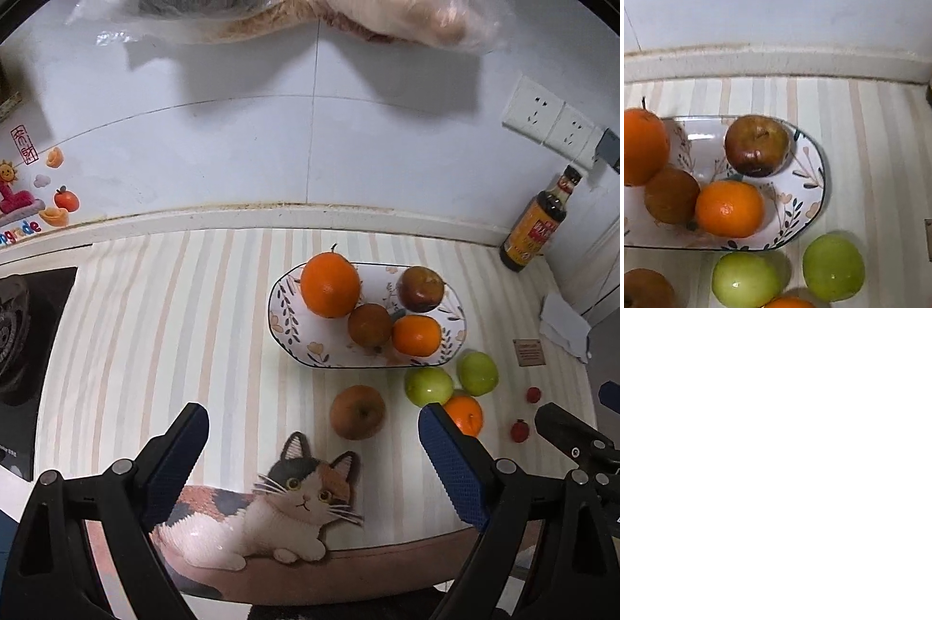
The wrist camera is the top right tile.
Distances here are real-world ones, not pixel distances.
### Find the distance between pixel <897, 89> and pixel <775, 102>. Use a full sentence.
A straight line from pixel <897, 89> to pixel <775, 102> would be 6.7 inches long.

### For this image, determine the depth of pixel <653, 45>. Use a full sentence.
Pixel <653, 45> sits 17.3 inches from the camera.

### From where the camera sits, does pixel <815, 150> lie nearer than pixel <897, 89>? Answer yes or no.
yes

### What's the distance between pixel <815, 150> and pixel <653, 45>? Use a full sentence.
Taking depth into account, pixel <815, 150> and pixel <653, 45> are 10.0 inches apart.

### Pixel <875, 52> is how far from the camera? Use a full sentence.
From the look of it, pixel <875, 52> is 17.7 inches from the camera.

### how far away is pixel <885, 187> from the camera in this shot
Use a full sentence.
The distance between the lens and pixel <885, 187> is 15.2 inches.

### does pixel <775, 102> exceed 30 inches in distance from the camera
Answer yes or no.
no

